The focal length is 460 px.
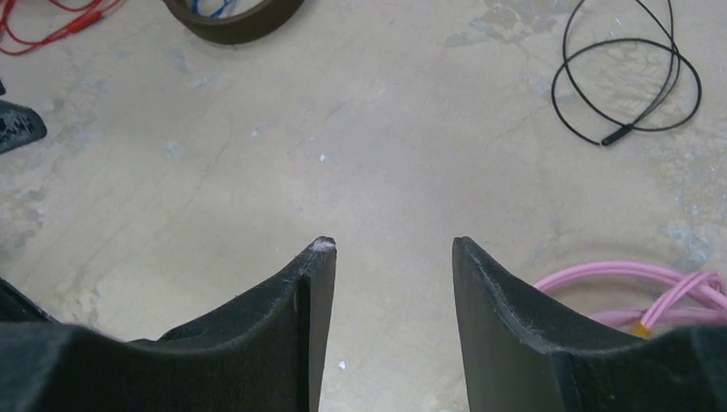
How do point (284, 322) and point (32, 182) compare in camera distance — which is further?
point (32, 182)

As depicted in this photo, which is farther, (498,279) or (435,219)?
(435,219)

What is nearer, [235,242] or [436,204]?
[436,204]

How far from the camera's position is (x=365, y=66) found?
400 millimetres

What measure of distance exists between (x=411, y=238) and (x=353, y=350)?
0.092 m

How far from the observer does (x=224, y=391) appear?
0.189 feet

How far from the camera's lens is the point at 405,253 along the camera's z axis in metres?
0.348

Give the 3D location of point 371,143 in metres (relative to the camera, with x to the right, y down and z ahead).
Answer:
(0.008, -0.051, 0.379)

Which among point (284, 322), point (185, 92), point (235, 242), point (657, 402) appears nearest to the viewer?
point (657, 402)

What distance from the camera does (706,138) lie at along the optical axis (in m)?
0.306

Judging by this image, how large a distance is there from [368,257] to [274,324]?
275 mm

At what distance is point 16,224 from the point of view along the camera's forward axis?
1.531 feet

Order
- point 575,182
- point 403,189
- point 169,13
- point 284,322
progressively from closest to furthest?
point 284,322, point 575,182, point 403,189, point 169,13

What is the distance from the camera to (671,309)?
275 mm

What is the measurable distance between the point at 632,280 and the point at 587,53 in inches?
6.97

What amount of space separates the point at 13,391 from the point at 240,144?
1.304 feet

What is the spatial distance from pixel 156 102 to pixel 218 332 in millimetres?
436

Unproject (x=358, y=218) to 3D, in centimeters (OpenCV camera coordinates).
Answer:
(-0.3, 1.0, 36.7)

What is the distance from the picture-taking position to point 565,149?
0.333 m

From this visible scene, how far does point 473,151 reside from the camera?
1.157 ft

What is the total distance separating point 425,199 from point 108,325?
291 mm

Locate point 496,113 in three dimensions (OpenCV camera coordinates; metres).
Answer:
(0.106, -0.073, 0.355)

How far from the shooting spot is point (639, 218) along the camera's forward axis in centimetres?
30.6
